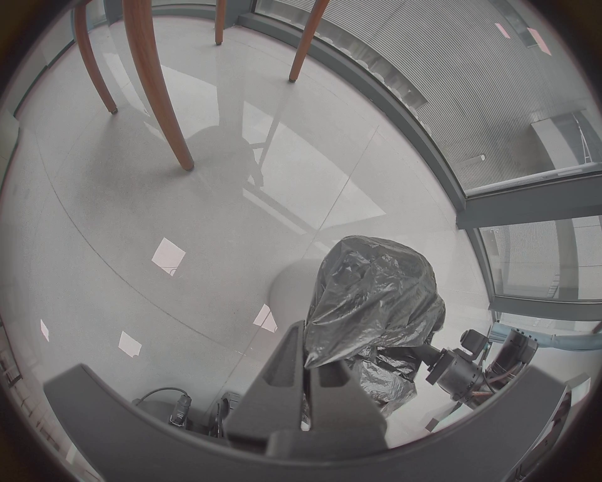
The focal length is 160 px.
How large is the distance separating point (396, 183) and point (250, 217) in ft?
1.604

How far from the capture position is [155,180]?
0.268 metres

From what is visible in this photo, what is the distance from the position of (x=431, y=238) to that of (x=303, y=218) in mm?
565

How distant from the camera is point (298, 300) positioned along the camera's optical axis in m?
0.365

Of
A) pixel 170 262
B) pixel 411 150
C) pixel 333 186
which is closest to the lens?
pixel 170 262

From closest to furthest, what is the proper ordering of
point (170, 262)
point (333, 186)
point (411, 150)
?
1. point (170, 262)
2. point (333, 186)
3. point (411, 150)

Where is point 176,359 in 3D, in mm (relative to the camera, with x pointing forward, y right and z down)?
(261, -279, 266)

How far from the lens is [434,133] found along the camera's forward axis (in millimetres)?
493

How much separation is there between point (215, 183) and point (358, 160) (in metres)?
0.400

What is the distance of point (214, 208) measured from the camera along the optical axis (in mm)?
312

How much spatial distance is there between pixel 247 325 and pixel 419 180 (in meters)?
0.776

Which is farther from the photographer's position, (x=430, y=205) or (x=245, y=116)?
(x=430, y=205)

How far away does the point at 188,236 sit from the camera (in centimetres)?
29.3

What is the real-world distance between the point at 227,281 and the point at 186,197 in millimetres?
195

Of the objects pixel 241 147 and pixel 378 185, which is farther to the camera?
pixel 378 185

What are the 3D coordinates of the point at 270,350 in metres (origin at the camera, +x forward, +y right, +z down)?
(0.338, -0.069, 0.259)

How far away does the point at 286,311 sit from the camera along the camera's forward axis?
1.162 feet

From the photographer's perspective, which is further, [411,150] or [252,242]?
[411,150]

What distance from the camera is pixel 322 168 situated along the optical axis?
399 millimetres

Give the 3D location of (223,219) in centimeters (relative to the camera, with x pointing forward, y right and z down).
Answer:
(31.8, -15.8, -4.5)

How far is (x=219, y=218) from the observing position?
0.315 meters

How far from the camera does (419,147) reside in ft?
1.746

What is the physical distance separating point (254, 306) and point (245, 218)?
0.620 ft
